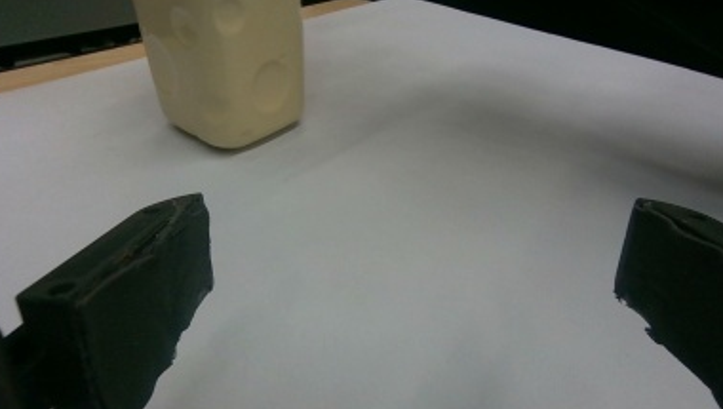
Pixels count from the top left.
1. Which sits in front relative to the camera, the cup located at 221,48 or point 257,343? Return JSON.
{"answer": "point 257,343"}
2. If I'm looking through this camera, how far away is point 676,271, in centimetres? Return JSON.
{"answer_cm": 7}
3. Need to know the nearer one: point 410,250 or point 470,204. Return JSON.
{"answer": "point 410,250"}
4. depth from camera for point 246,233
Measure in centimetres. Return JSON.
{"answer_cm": 23}
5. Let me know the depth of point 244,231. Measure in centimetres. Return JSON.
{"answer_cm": 23}
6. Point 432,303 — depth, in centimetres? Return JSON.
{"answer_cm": 20}
